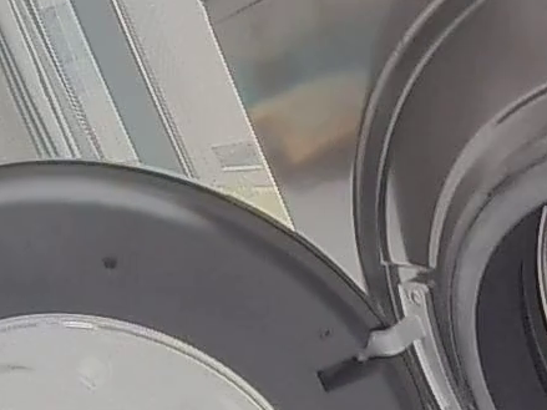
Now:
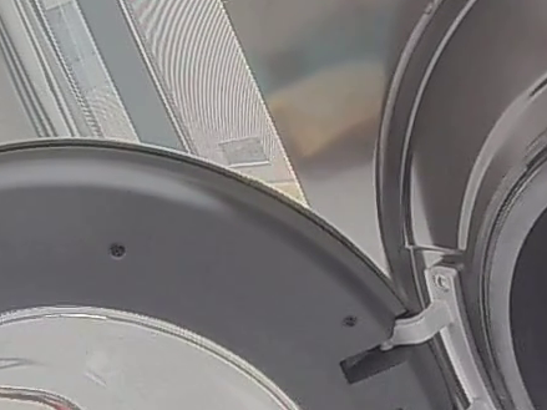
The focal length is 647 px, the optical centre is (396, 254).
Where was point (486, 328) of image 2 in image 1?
[455, 341]
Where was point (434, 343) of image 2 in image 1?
[407, 355]
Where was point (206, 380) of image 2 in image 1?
[191, 386]
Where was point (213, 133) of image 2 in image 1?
[203, 136]
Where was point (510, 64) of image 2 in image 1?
[474, 100]
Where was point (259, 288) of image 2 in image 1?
[242, 301]
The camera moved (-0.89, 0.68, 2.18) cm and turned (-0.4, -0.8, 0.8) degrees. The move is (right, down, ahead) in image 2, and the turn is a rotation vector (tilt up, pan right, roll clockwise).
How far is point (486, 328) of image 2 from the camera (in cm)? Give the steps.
Match in image 1: (455, 341)
Lens distortion: small
Corrected for the turn = (455, 341) rotated by (0.4, 0.8, -0.8) degrees = (465, 336)
Parallax in x = 465 − 486 = -21 px
Pixels from centre = 465 − 396 = 69 px
Depth = (focal length × move right − pixels from centre × move ahead) / parallax = (647 × (-0.89) − 69 × 2.18) / (-21) = (-575.83 − 150.42) / (-21) = -726.25 / (-21) = 34.6 cm
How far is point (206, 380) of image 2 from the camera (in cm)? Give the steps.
Match in image 1: (191, 386)
Lens distortion: too large to triangulate
Estimated depth ≈ 33.9 cm
